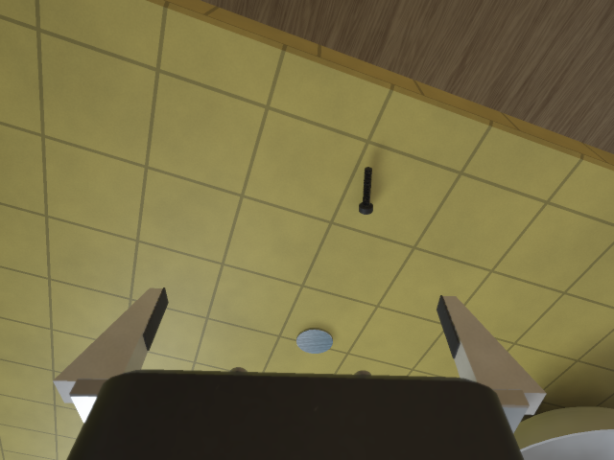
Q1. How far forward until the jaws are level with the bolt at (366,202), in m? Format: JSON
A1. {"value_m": 0.065}

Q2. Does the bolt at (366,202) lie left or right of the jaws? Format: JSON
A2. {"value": "right"}

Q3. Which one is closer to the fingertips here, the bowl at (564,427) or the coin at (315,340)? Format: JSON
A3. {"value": "coin"}

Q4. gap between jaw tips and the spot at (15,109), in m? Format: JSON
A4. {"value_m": 0.165}

